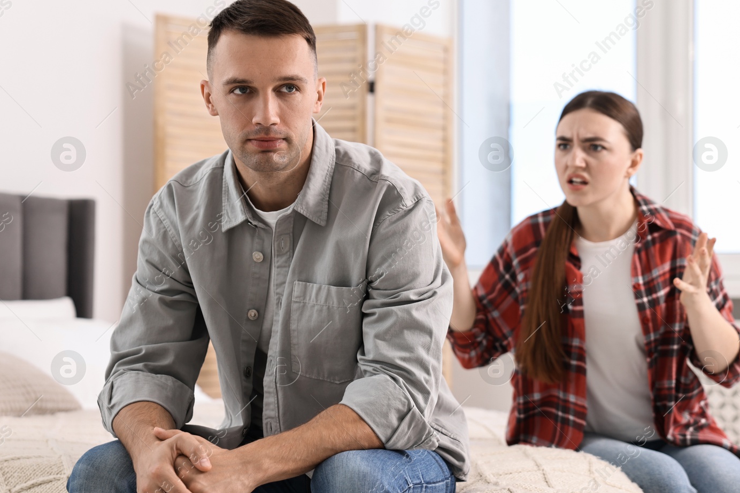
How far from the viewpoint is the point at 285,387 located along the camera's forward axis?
122 centimetres

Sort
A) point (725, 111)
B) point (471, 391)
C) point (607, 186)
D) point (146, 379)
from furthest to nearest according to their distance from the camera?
1. point (471, 391)
2. point (725, 111)
3. point (607, 186)
4. point (146, 379)

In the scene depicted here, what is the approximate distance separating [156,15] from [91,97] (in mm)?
411

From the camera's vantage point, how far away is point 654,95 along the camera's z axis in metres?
2.83

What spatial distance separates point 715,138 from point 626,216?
114 centimetres

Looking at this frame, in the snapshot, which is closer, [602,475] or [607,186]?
[602,475]

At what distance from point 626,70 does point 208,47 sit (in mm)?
2117

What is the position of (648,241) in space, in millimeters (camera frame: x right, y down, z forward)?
(668, -12, 1755)

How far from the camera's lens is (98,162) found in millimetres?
2930

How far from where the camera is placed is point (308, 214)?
126 centimetres

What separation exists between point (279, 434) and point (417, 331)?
0.86ft

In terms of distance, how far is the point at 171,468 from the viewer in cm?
101

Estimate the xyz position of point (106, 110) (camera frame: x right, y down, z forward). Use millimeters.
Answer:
(-1041, -539, 2959)

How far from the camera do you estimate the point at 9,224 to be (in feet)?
8.46

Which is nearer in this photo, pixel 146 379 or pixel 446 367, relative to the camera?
pixel 146 379

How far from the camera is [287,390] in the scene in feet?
4.01

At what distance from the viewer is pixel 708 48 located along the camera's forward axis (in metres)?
2.72

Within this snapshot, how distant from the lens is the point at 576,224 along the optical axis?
6.13ft

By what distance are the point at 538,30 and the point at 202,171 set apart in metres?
2.26

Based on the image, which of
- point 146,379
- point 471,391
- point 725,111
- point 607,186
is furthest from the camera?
point 471,391

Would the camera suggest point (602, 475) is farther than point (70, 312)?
No

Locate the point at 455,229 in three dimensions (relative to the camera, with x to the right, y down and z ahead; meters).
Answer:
(0.22, -0.04, 1.87)

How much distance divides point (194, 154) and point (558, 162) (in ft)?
5.62
